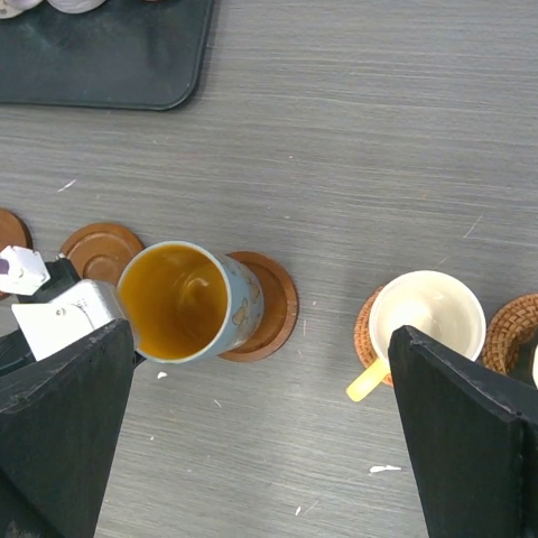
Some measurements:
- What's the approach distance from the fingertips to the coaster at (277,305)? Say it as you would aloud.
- Twenty centimetres.
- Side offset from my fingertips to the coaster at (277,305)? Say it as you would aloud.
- Right: one centimetre.
